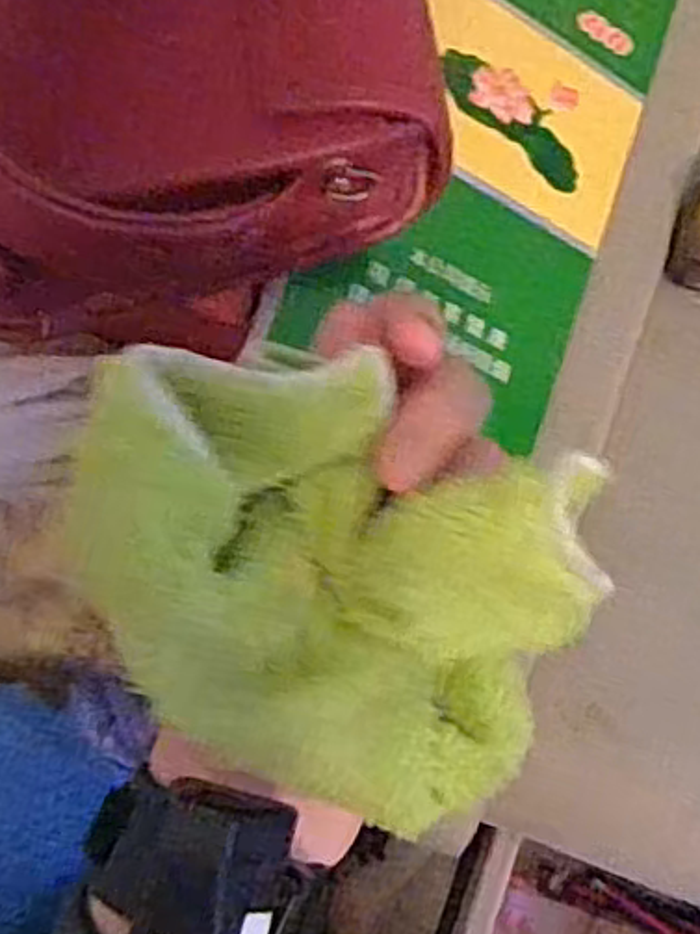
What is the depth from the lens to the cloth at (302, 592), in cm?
24.8
